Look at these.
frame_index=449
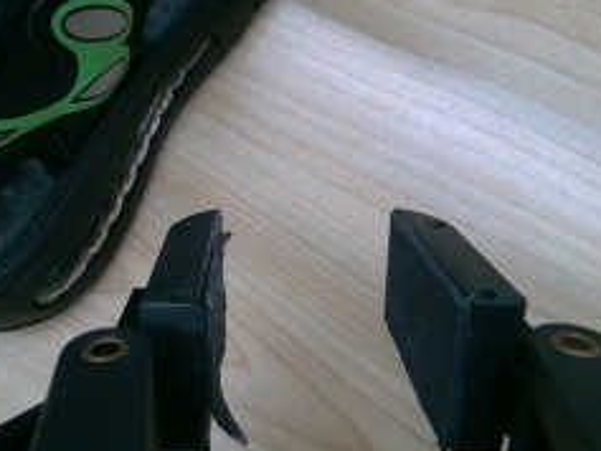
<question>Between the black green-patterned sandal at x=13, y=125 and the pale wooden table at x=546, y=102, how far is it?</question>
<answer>Approximately 14.0 centimetres</answer>
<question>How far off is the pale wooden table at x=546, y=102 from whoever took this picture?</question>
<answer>Approximately 16.2 centimetres</answer>
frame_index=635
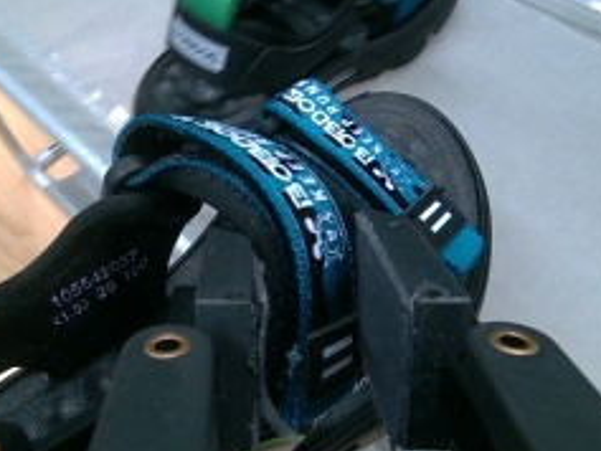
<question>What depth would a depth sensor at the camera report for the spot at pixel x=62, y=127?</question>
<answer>Approximately 24.7 centimetres</answer>
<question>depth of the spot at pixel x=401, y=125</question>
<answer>Approximately 17.5 centimetres</answer>
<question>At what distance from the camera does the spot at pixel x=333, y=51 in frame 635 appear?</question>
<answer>Approximately 22.5 centimetres</answer>
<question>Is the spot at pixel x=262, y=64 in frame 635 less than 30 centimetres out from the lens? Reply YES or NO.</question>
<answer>YES</answer>
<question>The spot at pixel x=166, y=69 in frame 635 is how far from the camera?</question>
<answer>Approximately 23.3 centimetres</answer>
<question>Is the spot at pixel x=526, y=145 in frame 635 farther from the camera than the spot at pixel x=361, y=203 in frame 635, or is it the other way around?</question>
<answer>The spot at pixel x=526, y=145 in frame 635</answer>
